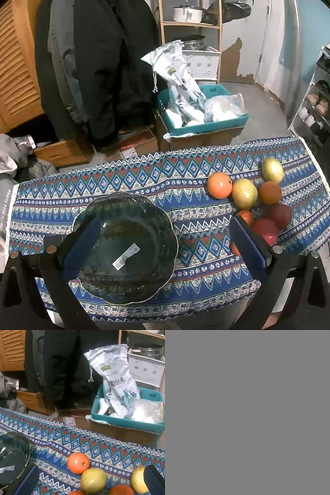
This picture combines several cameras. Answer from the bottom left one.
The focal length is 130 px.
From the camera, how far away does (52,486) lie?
32.2 centimetres

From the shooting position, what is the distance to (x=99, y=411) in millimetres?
627

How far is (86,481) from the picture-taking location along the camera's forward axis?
0.289 meters

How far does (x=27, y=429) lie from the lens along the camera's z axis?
19.95 inches

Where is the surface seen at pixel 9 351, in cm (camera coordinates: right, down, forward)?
(-55.0, -47.6, 79.5)

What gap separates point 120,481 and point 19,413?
0.520m

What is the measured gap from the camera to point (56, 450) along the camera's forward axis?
1.326 feet

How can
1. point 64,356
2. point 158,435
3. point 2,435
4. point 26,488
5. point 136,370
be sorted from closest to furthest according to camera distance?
point 26,488, point 2,435, point 158,435, point 64,356, point 136,370

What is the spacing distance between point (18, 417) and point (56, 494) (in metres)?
0.394

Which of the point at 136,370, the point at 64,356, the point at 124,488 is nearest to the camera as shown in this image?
the point at 124,488

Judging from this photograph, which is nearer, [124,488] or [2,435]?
[124,488]

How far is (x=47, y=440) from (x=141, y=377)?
0.609m

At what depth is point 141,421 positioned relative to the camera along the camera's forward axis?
1.665 feet

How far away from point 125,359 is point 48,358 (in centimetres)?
36.8

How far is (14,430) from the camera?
0.517 m

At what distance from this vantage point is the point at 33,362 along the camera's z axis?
675 mm

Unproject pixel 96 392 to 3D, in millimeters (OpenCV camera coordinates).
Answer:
(77, -111, 710)

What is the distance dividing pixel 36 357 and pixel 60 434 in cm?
46.0

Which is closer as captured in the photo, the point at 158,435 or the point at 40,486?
the point at 40,486

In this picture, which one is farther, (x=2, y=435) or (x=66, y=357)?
(x=66, y=357)

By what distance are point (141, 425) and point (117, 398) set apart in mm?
172

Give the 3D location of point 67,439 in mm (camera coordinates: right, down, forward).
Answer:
(-52, 92, 433)

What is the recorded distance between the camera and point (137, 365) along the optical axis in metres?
0.652
